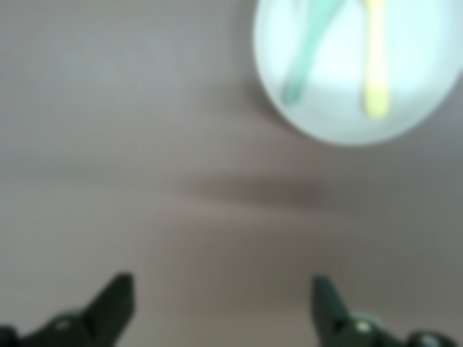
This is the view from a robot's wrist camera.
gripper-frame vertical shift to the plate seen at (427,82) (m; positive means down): -0.147
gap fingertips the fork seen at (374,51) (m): 0.270
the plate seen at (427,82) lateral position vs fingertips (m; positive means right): 0.198
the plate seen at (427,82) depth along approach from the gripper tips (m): 0.154
